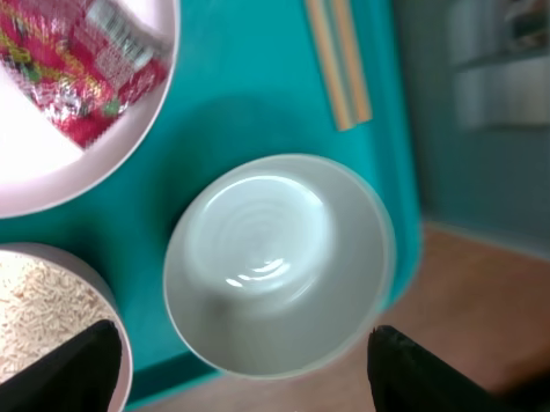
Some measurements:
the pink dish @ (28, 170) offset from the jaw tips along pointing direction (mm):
109
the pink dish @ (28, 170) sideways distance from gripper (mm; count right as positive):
-111
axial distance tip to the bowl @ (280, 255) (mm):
127
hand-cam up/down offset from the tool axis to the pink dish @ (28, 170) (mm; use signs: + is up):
5
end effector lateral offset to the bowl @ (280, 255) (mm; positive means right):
22
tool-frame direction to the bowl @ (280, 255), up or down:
down
